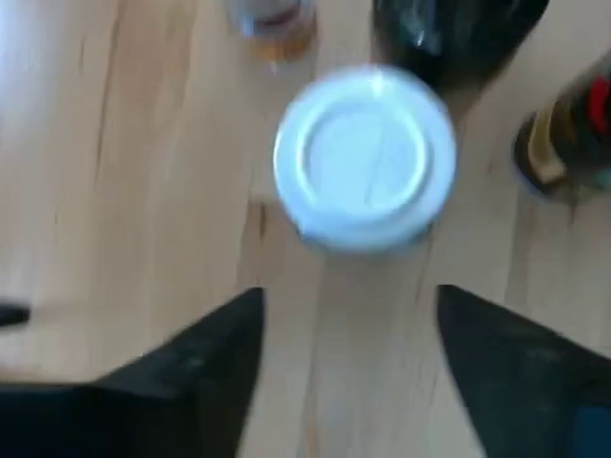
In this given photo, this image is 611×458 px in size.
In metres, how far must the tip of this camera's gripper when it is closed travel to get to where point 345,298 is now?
0.10

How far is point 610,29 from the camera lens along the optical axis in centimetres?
19.8

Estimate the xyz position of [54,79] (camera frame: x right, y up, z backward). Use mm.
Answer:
(-144, 86, -236)

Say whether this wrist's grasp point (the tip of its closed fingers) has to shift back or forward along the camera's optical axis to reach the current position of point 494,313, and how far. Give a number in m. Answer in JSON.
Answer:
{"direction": "back", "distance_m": 0.025}

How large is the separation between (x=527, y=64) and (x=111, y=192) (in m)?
0.23

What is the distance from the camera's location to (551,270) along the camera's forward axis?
0.640 feet

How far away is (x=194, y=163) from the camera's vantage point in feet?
0.73

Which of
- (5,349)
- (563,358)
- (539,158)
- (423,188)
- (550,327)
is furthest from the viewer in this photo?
(5,349)

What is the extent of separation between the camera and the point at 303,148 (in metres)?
0.10

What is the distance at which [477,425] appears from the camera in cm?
8.5

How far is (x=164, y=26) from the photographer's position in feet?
0.75

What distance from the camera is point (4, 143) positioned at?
0.24m

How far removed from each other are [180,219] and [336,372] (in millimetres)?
114

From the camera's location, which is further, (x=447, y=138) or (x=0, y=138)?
(x=0, y=138)

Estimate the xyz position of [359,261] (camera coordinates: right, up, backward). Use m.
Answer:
(0.027, -0.016, -0.207)

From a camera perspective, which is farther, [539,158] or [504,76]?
[504,76]

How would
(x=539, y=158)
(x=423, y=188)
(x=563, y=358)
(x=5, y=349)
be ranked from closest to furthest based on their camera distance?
1. (x=563, y=358)
2. (x=423, y=188)
3. (x=539, y=158)
4. (x=5, y=349)

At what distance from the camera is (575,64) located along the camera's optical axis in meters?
0.20

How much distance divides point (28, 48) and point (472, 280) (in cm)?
27.8

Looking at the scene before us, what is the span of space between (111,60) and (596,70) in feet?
0.76

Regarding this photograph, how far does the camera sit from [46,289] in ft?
0.75

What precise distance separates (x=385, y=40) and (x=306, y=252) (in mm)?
119

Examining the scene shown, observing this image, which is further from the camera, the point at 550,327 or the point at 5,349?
the point at 5,349

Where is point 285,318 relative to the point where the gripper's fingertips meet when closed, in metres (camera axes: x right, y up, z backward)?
(-0.021, -0.026, -0.101)

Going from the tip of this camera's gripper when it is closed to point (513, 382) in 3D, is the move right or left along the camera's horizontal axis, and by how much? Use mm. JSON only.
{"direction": "right", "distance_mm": 26}

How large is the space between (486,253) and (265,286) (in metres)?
0.11

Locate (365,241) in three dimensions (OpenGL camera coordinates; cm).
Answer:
(1.5, -0.3, -10.2)
